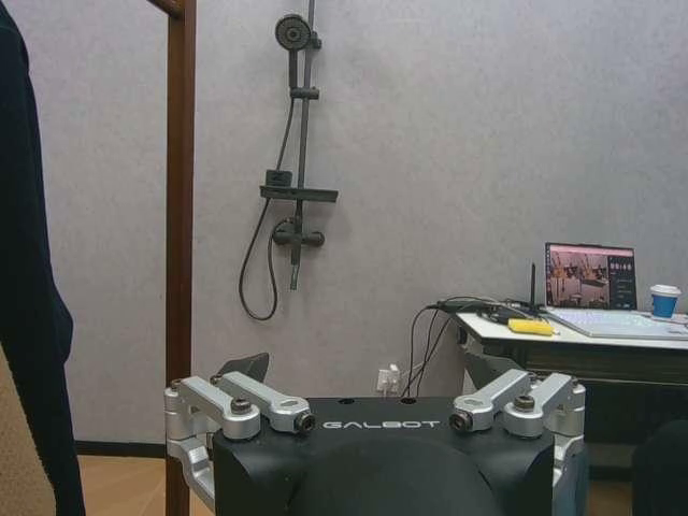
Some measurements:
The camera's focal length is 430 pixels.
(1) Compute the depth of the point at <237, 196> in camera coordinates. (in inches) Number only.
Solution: 63.8
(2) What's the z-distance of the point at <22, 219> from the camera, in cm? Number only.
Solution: 28.7
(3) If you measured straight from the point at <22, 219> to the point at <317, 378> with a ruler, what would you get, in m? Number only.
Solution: 1.511
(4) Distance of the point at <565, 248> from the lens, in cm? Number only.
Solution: 147.6
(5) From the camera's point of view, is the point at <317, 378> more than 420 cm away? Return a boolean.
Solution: False
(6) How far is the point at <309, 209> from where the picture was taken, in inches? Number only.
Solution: 64.3
